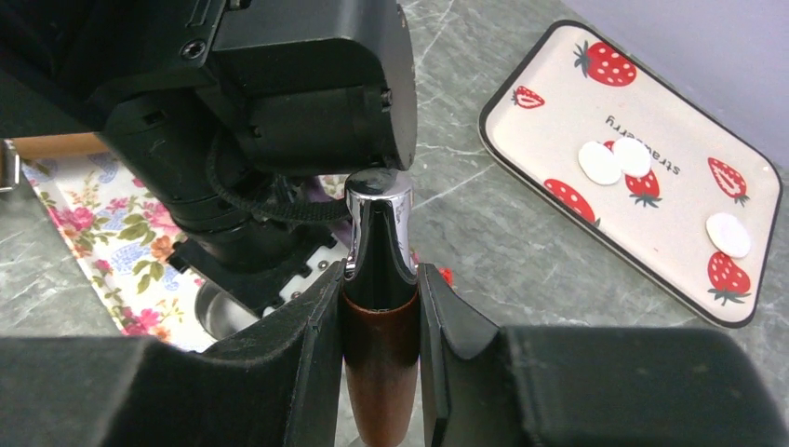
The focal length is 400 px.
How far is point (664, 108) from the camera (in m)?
0.52
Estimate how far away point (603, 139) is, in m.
0.47
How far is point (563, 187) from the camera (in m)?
0.43
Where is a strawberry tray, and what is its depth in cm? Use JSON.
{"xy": [558, 102], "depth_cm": 47.8}
